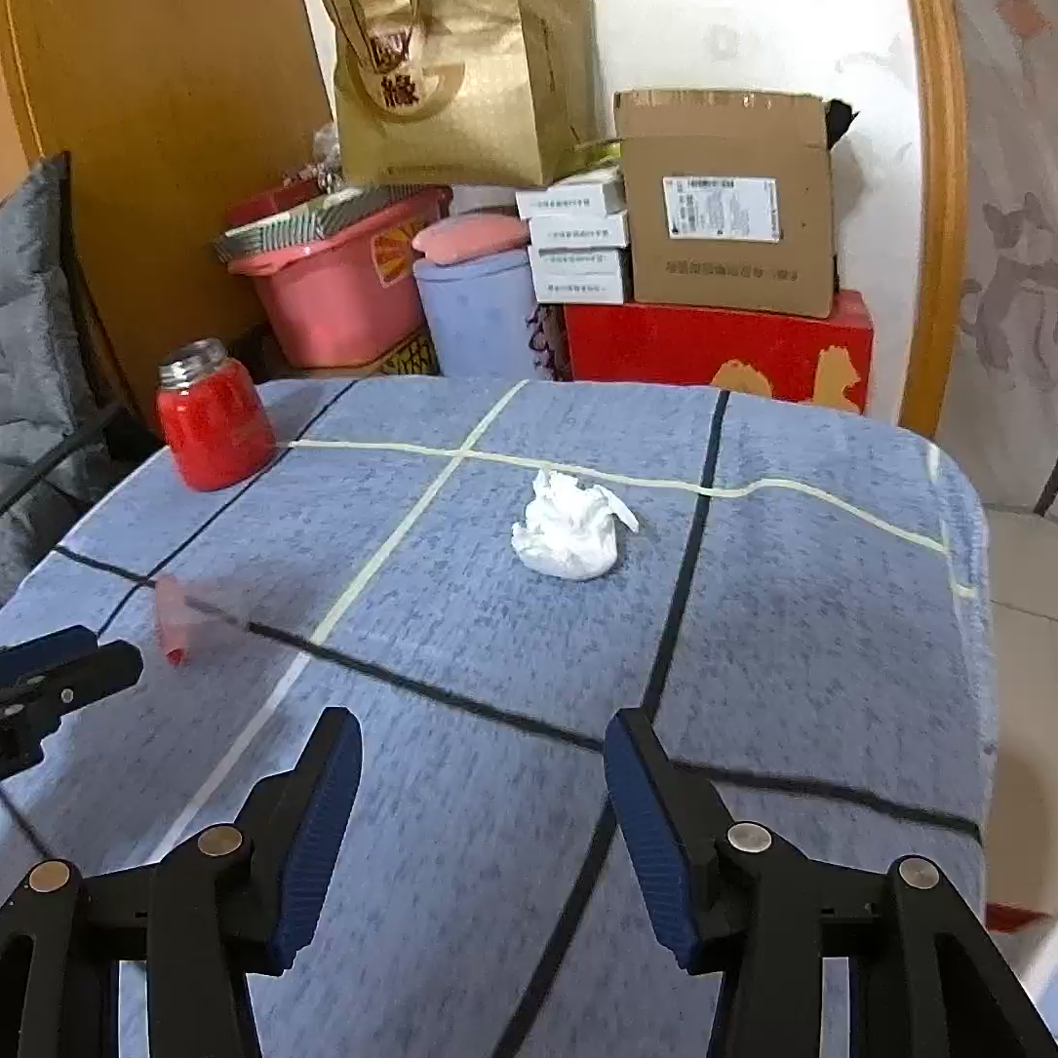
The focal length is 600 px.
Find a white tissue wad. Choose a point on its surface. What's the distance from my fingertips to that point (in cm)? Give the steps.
Where the fingertips would meet: pixel (482, 740), depth: about 12.9 cm
White tissue wad: pixel (567, 537), depth: about 26.8 cm
Forward = object depth - fingertip depth = 26.8 - 12.9 = 13.9 cm
Right of the fingertips: about 3.9 cm
Down from the fingertips: about -5.3 cm
Distance = sqrt(forward^2 + right^2 + down^2) = sqrt(13.9^2 + 3.9^2 + (-5.3)^2) = 15.4 cm
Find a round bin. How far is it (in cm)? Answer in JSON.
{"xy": [490, 326], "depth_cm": 75.7}
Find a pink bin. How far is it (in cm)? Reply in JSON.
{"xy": [338, 299], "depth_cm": 74.2}
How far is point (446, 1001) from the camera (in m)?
0.153
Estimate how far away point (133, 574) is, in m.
0.359
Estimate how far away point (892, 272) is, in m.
0.589
